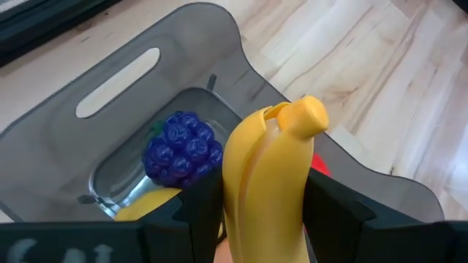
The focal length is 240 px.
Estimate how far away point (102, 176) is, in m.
0.166
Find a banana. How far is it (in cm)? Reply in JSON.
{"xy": [268, 149], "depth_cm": 7.9}
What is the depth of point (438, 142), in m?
0.265
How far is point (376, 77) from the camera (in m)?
0.271
